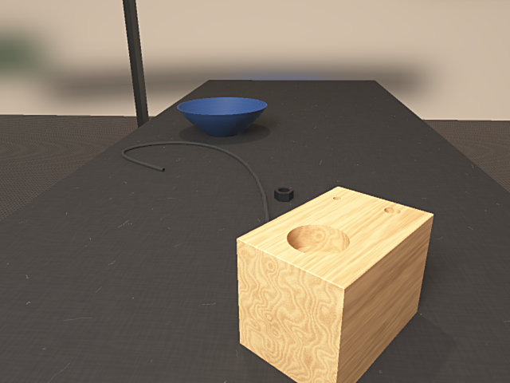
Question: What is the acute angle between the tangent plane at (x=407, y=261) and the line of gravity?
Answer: 0 degrees

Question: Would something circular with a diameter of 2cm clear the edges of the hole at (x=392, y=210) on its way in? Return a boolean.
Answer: False

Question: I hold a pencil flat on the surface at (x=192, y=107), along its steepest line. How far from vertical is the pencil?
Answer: 39 degrees

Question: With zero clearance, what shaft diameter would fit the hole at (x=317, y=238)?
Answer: 3cm

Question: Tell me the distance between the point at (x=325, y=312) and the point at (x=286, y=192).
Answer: 27cm

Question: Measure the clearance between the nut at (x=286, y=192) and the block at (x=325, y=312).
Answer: 14cm

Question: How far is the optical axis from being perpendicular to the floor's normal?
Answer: 23 degrees

